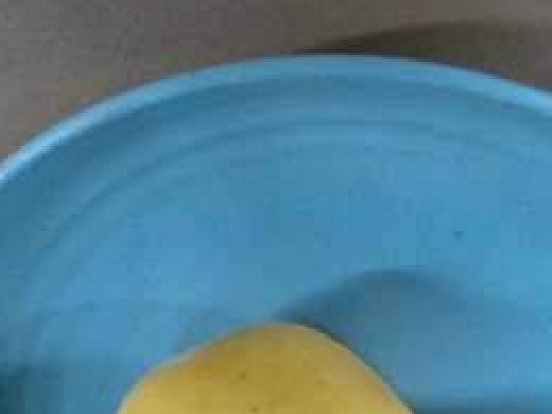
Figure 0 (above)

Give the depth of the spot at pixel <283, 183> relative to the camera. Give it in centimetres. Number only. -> 15.2
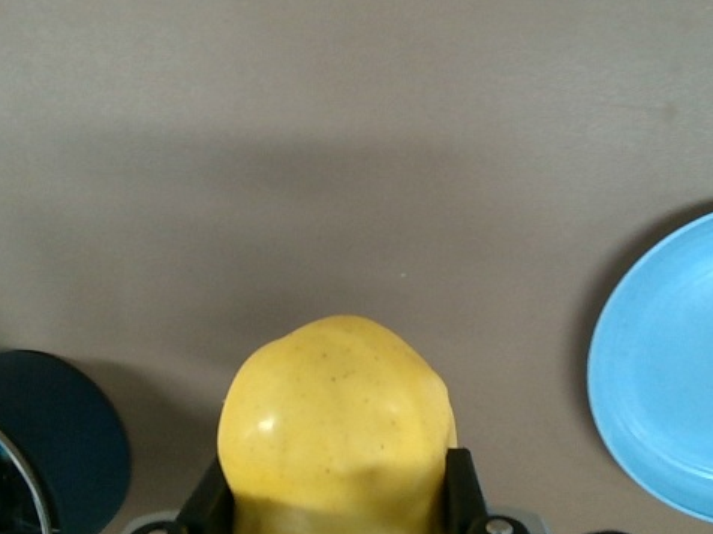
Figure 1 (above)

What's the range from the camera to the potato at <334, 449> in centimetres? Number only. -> 12.2
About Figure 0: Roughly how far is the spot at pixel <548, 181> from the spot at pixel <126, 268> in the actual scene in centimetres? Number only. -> 8.2
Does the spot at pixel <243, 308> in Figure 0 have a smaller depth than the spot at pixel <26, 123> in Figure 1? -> yes
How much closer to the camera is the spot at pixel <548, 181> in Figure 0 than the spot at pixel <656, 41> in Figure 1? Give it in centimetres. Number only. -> 16.7
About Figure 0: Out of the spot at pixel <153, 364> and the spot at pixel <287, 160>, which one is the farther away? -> spot at pixel <153, 364>
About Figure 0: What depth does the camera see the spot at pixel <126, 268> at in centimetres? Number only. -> 16.3
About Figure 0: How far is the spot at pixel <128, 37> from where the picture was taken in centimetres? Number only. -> 15.7
